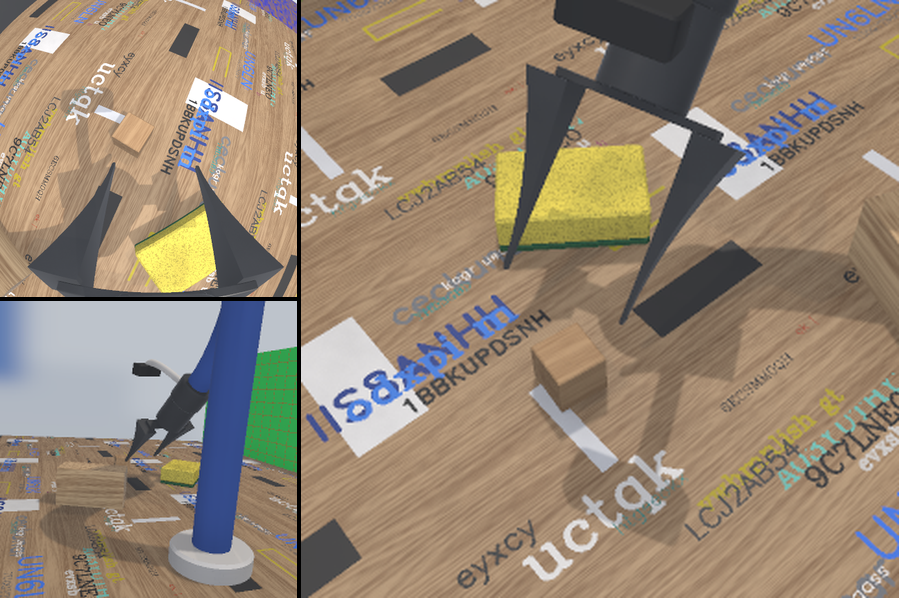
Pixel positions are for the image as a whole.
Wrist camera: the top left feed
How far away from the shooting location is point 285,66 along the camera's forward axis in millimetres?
301

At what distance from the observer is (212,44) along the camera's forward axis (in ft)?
0.93

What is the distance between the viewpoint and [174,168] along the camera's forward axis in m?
0.22

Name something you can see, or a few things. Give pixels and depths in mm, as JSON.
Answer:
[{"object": "sponge", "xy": [179, 252], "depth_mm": 164}, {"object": "cube", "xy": [132, 135], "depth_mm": 190}]

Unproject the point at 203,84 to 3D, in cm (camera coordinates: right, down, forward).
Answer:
(8.2, -9.6, 25.5)

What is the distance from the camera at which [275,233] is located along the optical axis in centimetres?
21.0

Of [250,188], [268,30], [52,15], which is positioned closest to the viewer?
[250,188]

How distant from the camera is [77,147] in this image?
0.701 ft

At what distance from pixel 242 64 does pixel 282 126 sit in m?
0.13

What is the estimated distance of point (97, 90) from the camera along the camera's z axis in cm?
23.5

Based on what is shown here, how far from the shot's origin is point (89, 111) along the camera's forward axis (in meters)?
0.23

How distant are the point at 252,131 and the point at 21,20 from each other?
503 mm

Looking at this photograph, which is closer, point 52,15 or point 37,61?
point 37,61

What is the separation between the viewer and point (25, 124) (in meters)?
0.21

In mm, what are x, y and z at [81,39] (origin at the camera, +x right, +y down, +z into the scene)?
(-112, -182, 257)

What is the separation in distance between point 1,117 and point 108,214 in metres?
0.21

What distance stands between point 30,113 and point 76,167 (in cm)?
10.6
